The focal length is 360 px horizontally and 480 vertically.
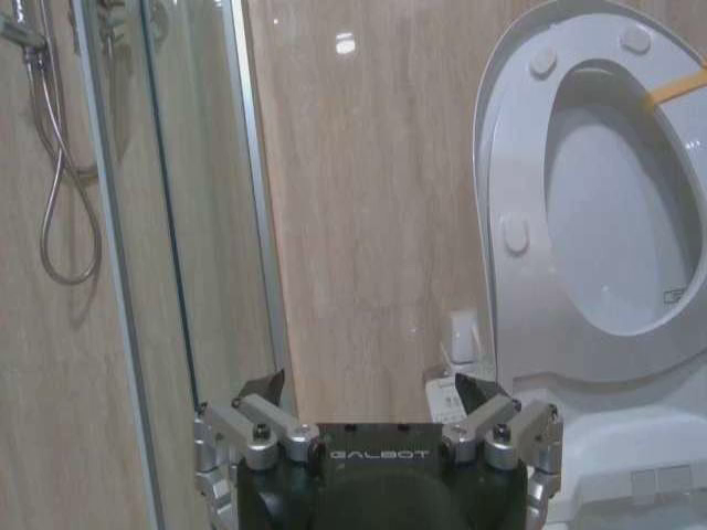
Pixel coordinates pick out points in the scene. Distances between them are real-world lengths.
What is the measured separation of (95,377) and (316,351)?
56.6cm

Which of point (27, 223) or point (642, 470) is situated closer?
point (642, 470)

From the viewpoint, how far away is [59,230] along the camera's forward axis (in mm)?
897

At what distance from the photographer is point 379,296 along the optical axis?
2.906 ft

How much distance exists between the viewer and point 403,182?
87.9 cm

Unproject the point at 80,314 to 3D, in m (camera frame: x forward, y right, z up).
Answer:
(0.902, -0.699, -0.086)

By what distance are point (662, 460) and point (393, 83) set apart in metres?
0.74

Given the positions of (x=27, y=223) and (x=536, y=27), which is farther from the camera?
(x=27, y=223)

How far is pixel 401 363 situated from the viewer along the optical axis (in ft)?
2.89

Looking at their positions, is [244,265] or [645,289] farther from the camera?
[244,265]

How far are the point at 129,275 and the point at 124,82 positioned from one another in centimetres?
57.9

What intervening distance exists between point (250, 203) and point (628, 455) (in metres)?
0.80

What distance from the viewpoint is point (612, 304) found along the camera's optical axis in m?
0.56

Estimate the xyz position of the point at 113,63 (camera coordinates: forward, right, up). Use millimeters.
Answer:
(822, -560, 358)

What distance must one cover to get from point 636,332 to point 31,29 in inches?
50.05

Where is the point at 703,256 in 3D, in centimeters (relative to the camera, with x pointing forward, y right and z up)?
(48.0, 47.6, 1.3)

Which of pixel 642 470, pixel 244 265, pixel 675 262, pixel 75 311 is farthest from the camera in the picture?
pixel 75 311

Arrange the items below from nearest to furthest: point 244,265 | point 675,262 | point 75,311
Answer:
point 675,262 < point 244,265 < point 75,311

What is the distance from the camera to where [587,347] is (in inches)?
19.63

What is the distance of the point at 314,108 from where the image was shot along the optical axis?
89.0 cm

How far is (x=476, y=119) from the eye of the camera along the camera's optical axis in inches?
22.08

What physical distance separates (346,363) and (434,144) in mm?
461

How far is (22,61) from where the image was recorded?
88.5cm
